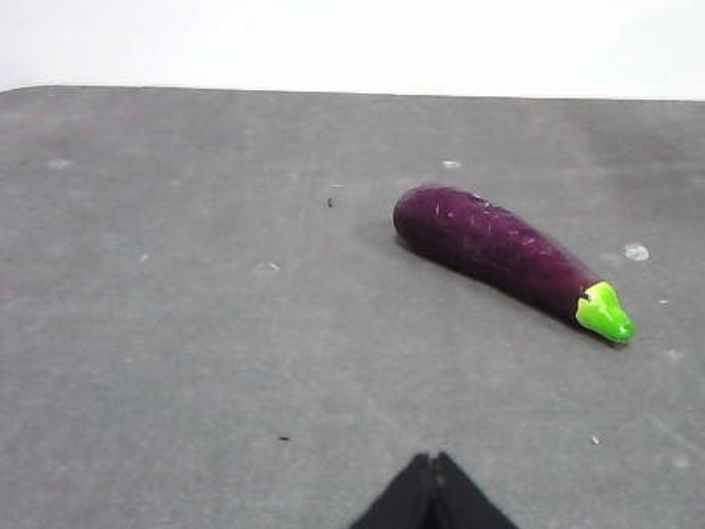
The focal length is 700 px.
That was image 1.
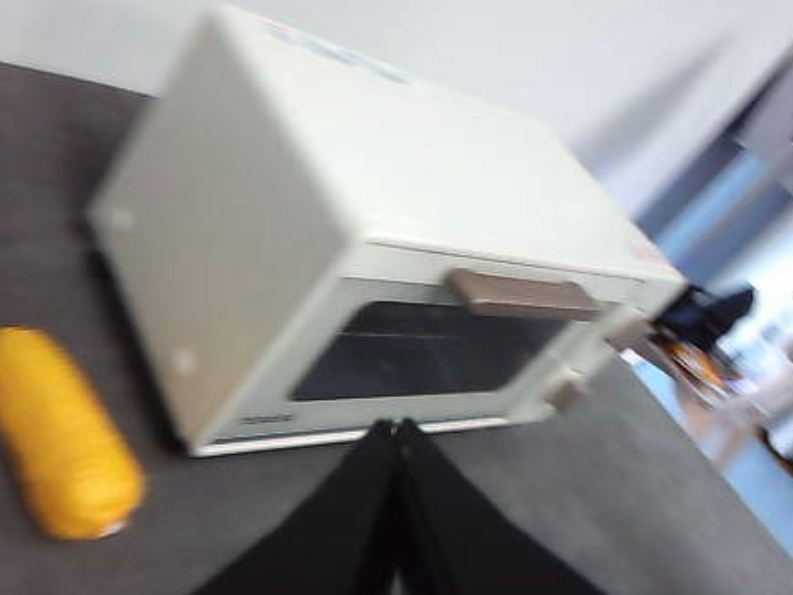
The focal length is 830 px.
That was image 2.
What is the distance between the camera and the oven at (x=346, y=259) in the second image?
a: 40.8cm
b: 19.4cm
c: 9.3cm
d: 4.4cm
a
